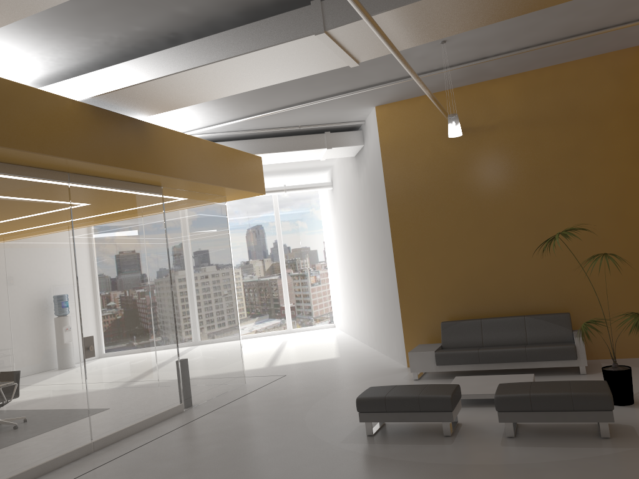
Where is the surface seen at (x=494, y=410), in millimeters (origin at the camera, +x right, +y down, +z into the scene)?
(1965, 1916, 6214)

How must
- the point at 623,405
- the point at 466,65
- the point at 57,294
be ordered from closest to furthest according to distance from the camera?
the point at 623,405
the point at 57,294
the point at 466,65

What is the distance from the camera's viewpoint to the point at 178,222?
841 centimetres

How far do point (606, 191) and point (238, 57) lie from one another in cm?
581

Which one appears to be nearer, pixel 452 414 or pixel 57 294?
pixel 452 414

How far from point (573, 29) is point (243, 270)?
1200cm

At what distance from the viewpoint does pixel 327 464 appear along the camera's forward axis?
507 cm

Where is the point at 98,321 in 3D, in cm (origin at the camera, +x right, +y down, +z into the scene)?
(-269, 100, 672)

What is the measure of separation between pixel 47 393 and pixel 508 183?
7.01 m

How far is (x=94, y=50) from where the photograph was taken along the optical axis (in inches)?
243

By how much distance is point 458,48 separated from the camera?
24.2ft

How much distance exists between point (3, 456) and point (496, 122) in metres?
7.89

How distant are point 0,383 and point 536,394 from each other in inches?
204

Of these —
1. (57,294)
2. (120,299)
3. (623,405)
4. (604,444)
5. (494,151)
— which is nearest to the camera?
(604,444)

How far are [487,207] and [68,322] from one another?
6.26m

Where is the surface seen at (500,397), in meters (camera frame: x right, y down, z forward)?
(1.71, 1.50, 5.24)

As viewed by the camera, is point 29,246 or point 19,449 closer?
point 19,449

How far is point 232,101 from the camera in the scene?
8.46 metres

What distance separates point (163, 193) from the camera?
8186 mm

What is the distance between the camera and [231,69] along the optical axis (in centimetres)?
593

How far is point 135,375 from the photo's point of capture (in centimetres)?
717

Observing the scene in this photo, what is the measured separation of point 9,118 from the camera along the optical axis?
537 centimetres
